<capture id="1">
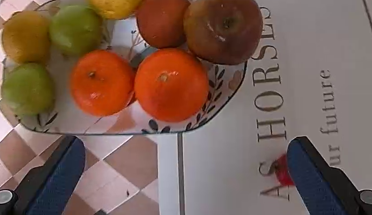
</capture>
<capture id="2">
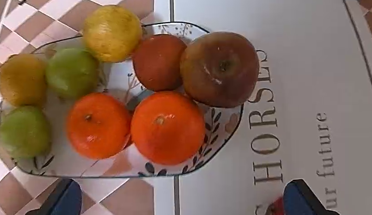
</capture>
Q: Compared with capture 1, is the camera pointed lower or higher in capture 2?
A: higher
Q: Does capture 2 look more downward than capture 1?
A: no
